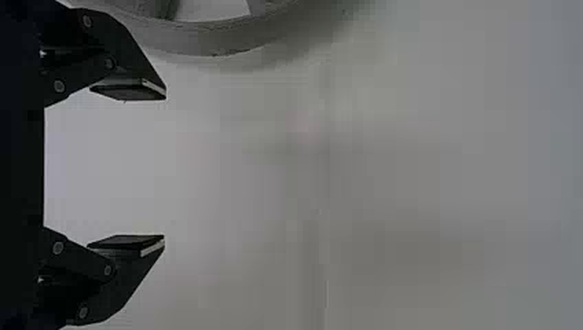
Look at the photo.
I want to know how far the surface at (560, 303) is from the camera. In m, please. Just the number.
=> 0.270
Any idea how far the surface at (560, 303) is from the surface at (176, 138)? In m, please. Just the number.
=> 0.378
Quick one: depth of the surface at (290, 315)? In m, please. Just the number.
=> 0.260
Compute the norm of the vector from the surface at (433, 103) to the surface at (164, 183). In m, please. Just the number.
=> 0.246
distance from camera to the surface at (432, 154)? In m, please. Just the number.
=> 0.261
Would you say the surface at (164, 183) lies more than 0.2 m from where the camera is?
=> yes
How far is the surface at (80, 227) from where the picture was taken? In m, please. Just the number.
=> 0.256
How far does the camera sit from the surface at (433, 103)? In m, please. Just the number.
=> 0.261
